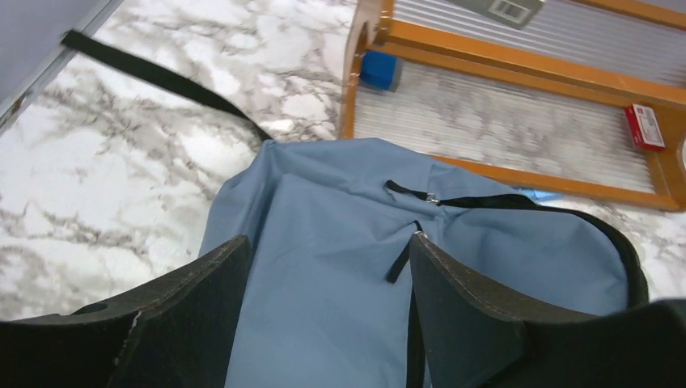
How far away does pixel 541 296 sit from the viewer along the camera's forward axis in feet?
1.029

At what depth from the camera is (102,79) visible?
39.2 centimetres

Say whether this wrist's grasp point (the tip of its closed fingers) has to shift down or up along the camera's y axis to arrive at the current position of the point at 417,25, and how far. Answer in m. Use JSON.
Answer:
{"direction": "up", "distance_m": 0.169}

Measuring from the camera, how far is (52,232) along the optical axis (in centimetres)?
32.3

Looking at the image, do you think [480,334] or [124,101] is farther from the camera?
[124,101]

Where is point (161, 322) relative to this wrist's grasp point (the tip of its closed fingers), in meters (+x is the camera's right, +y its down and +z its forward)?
(-0.032, 0.008, -0.075)

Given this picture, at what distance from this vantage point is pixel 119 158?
36.2 cm

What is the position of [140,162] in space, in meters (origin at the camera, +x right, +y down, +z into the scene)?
(-0.217, -0.037, 0.366)

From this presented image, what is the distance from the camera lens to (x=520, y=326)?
5.6 cm

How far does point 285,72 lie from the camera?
451mm

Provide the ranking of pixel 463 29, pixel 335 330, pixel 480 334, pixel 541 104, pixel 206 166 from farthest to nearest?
1. pixel 541 104
2. pixel 206 166
3. pixel 463 29
4. pixel 335 330
5. pixel 480 334

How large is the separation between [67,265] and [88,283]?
0.026 meters

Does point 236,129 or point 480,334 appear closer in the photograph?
point 480,334

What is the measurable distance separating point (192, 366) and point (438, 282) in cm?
7.1

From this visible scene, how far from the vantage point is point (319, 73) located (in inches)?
18.20

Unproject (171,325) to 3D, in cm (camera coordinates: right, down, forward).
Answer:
(-4.0, 2.9, 7.9)

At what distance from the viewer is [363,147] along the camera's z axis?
1.221ft

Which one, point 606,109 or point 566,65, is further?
point 606,109

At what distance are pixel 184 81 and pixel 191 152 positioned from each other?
0.317 feet

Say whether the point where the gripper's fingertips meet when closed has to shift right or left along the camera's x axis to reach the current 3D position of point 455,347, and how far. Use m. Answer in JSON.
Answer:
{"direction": "right", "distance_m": 0.035}

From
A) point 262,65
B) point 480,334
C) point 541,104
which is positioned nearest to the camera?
point 480,334

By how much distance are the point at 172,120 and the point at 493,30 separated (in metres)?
0.350

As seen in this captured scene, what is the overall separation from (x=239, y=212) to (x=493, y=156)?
347 mm

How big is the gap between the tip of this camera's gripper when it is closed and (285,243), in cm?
16.5

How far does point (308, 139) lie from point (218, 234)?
0.178 metres

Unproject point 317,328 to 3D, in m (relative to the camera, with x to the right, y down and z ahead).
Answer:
(-0.024, 0.107, 0.287)

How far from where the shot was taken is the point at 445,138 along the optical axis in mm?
466
